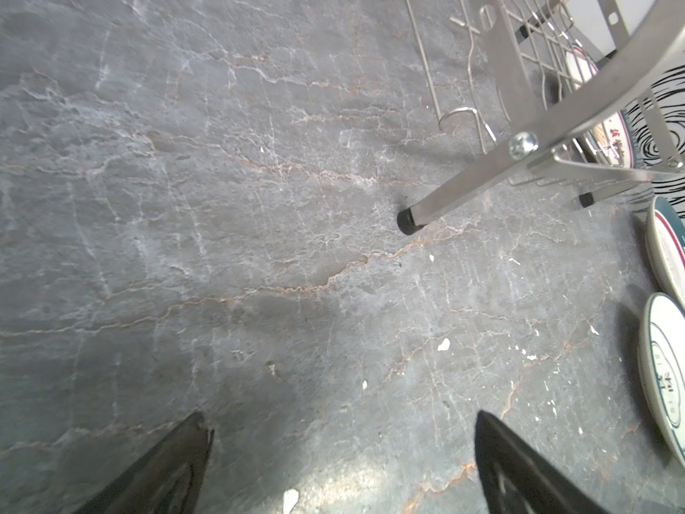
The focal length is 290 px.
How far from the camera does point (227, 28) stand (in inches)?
6.25

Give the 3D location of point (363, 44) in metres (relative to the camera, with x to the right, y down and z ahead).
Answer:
(0.016, -0.146, 0.214)

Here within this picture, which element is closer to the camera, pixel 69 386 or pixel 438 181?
pixel 69 386

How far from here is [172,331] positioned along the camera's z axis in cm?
11.3

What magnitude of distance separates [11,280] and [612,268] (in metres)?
0.516

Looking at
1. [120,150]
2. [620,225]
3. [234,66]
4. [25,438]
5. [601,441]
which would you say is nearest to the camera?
[25,438]

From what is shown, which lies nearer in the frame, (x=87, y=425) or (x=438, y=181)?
(x=87, y=425)

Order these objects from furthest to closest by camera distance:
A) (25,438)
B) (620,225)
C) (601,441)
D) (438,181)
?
(620,225) → (601,441) → (438,181) → (25,438)

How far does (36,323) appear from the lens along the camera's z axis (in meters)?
0.095

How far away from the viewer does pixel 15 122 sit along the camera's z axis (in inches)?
4.12

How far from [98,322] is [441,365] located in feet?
0.564

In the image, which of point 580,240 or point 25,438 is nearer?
point 25,438

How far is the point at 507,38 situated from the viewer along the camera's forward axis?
0.435 feet

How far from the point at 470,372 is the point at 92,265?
0.677 ft

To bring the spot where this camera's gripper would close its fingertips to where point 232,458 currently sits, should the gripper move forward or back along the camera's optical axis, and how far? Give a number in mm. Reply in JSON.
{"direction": "forward", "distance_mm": 19}

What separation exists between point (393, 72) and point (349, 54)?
40mm

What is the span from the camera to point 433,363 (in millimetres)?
175

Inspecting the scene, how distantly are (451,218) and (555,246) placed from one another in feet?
0.512

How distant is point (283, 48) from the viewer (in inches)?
6.89

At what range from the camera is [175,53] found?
0.141m

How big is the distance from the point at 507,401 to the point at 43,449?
9.44 inches

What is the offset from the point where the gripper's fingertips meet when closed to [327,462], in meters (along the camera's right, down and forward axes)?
(-0.006, 0.035, 0.037)

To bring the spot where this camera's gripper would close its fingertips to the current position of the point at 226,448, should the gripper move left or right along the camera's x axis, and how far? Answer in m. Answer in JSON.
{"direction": "left", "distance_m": 0.045}

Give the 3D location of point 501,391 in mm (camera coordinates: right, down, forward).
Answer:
(111, 88, 199)

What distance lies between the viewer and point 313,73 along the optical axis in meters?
0.182

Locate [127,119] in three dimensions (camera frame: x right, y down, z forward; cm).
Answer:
(-9.1, -5.5, 12.3)

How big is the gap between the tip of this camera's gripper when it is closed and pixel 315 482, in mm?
53
